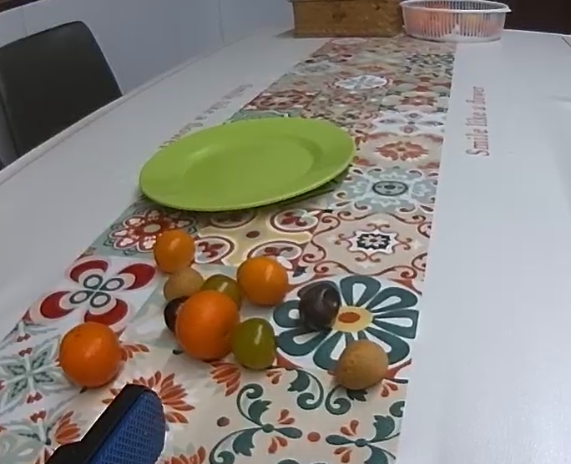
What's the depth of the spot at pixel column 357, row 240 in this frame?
About 39.3 centimeters
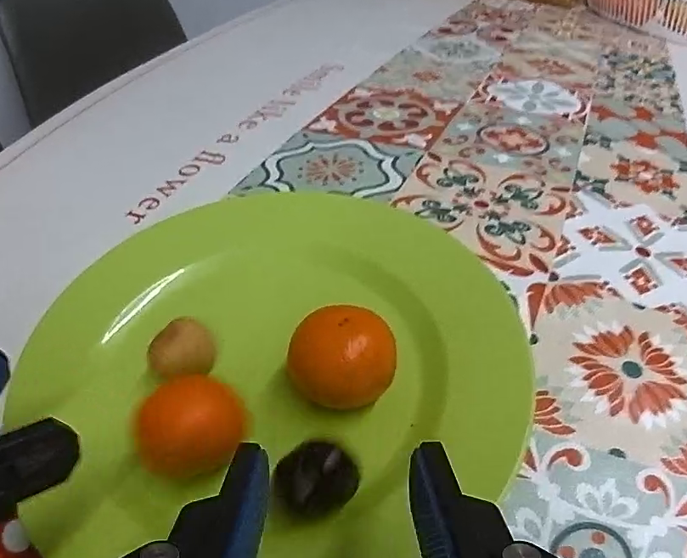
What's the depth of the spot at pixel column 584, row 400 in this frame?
About 19.6 centimeters
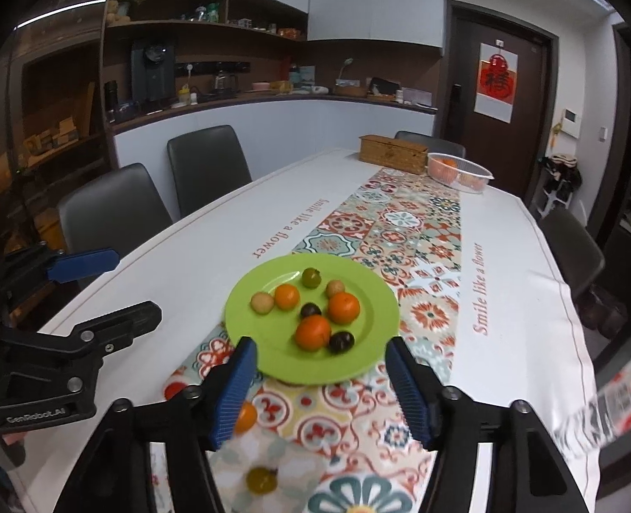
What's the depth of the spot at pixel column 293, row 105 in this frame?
About 153.3 centimeters
